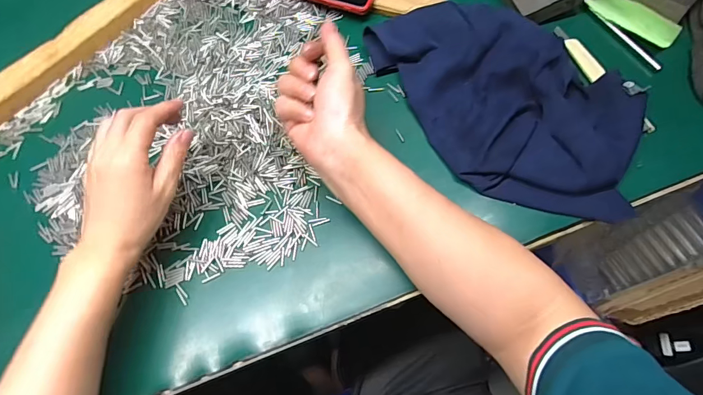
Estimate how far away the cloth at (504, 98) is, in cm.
41.5
